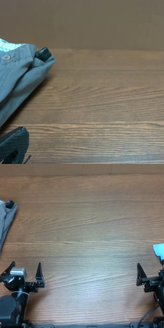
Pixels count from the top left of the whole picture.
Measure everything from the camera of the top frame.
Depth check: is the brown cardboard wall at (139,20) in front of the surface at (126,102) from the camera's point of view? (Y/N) N.
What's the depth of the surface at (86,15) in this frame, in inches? Roughly 21.1 inches.
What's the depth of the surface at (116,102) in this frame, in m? Roughly 0.352 meters.
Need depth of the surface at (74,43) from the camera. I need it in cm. Approximately 59.9 centimeters.
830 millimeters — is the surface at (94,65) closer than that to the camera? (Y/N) Y.
